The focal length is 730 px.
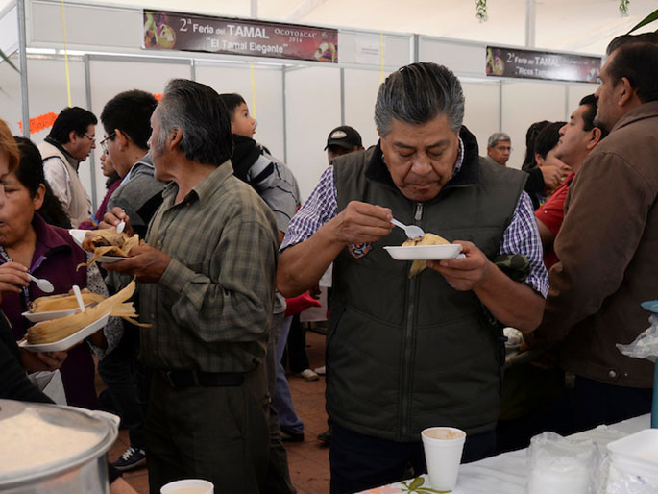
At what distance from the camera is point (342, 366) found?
2.11 meters

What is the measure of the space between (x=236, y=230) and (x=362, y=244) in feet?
1.43

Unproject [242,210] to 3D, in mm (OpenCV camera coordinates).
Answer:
(-279, -114, 2322)

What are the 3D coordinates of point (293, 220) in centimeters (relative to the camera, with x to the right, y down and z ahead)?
(-11, -8, 225)

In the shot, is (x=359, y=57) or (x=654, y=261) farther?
(x=359, y=57)

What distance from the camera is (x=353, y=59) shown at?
266 inches

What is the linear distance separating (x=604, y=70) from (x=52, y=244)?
2073 millimetres

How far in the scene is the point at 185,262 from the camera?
2309mm

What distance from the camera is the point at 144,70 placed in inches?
260

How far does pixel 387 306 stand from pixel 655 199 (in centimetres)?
92

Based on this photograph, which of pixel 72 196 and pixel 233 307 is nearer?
pixel 233 307

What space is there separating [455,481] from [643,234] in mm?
1124

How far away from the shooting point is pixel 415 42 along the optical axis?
23.1 feet

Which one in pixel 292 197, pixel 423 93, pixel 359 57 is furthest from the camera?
pixel 359 57

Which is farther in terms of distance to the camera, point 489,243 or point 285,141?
point 285,141

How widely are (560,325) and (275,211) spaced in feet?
6.63

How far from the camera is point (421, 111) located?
191 cm

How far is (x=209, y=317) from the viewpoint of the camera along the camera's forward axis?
2.18m

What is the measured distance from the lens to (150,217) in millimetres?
3175

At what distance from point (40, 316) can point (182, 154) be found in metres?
0.71

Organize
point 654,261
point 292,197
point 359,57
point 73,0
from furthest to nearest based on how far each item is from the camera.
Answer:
point 359,57, point 73,0, point 292,197, point 654,261

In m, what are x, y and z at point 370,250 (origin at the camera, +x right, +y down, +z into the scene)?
(0.12, 0.01, 2.08)

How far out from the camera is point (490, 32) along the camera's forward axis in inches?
641
